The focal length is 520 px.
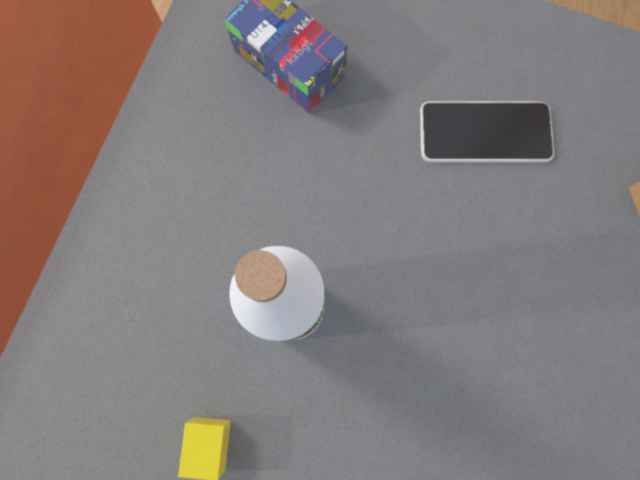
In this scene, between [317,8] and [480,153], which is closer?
[480,153]

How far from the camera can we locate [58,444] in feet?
1.890

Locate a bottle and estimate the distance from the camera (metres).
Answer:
(268, 284), 0.306 metres

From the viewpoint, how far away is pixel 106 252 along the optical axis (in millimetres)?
616

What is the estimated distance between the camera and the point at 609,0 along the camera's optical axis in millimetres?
1414

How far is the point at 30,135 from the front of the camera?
872 millimetres

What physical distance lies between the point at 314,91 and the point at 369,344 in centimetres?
29.9

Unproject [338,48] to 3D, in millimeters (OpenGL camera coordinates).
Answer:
(21, 216, -587)

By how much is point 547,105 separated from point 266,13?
356mm

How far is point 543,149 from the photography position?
2.062ft

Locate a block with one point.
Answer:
(204, 448)

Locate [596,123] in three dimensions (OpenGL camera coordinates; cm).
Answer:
(34.1, 14.4, -64.3)

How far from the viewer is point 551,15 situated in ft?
2.202

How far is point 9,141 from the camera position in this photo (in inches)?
32.66

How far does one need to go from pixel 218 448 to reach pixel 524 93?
21.60 inches

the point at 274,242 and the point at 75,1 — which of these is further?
the point at 75,1

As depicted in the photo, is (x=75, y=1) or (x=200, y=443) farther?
(x=75, y=1)

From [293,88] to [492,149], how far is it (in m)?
0.250

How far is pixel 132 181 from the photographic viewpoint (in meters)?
0.633
